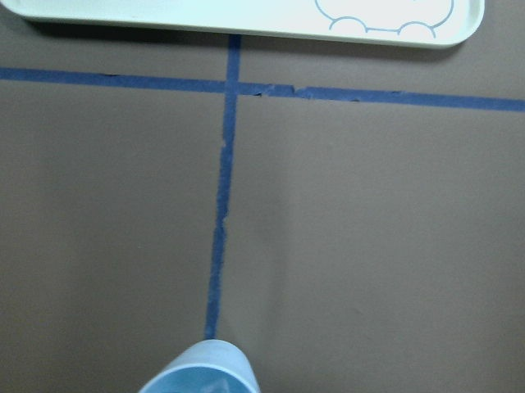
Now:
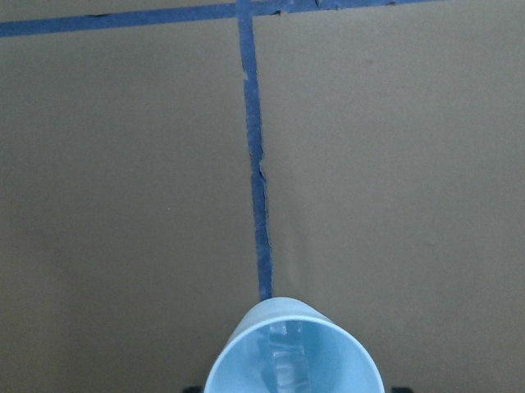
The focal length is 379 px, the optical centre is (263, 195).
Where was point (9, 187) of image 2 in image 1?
[9, 208]
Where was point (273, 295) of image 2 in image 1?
[215, 335]
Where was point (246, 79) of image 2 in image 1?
[224, 146]
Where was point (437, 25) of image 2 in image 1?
[392, 125]
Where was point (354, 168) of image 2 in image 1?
[303, 235]
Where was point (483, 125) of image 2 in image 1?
[419, 215]
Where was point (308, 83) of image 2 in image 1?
[274, 157]
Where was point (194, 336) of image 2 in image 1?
[142, 360]
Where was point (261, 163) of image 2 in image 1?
[224, 219]
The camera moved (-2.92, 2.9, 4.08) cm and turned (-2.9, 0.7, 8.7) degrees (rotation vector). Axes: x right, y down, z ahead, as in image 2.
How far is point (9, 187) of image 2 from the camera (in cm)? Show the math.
Same point in image 1: (9, 208)
Lens distortion: small
With the camera's turn undone = (9, 208) rotated by (2.9, -0.7, -8.7) degrees = (7, 228)
Parallax in y = 228 - 187 = 41 px
Pixels from centre = 228 - 195 = 33 px
Depth = (focal length * move down - pixels from centre * move ahead) / parallax = (379 * 2.9 - 33 * 4.08) / 41 = (1099.1 - 134.64) / 41 = 964.46 / 41 = 23.5 cm
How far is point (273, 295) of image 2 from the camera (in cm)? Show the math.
Same point in image 1: (215, 335)
Lens distortion: small
With the camera's turn undone = (215, 335) rotated by (2.9, -0.7, -8.7) degrees = (231, 320)
Parallax in x = 231 - 273 = -42 px
Pixels from centre = 231 - 263 = -32 px
Depth = (focal length * move right - pixels from centre * move ahead) / parallax = (379 * (-2.92) - (-32) * 4.08) / (-42) = (-1106.68 - (-130.56)) / (-42) = -976.12 / (-42) = 23.2 cm
